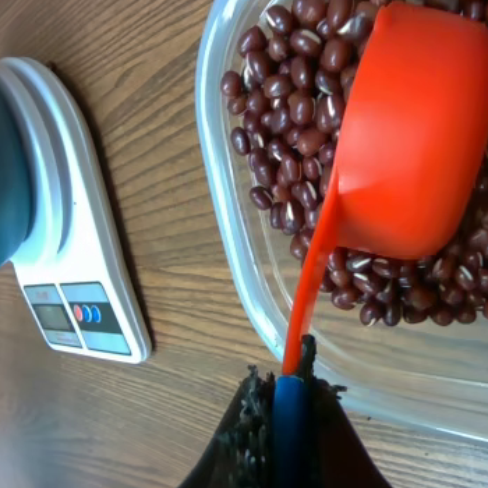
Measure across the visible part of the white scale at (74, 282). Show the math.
Actual size ≈ 21.2 cm
Edge pixels: (10, 58), (96, 355)
Apparent size = √((96 - 10)² + (355 - 58)²) = 309 px
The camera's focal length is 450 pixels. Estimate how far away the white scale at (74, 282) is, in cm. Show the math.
Distance = focal length · actual size / apparent size = 450 · 21.2 / 309 = 30.9 cm
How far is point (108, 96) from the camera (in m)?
0.277
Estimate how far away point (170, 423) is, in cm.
32.1
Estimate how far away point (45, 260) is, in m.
0.307
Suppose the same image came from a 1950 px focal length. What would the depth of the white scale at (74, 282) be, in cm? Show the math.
Distance = focal length · actual size / apparent size = 1950 · 21.2 / 309 = 133.8 cm
